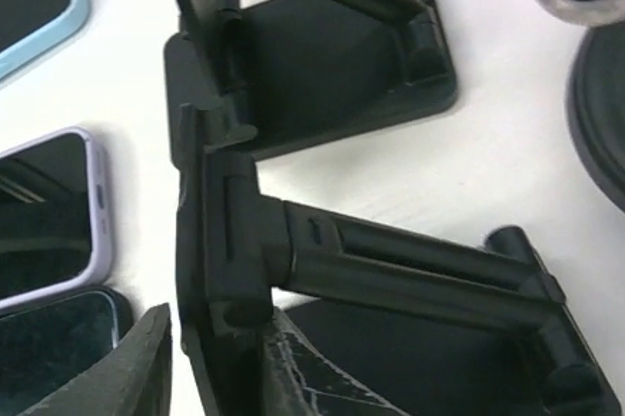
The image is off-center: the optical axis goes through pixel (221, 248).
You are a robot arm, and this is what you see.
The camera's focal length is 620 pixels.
What is the position of the light blue phone in centimeters, measured from the camera along the axes x right, y down, z forward?
(-10.8, -12.2, 31.6)
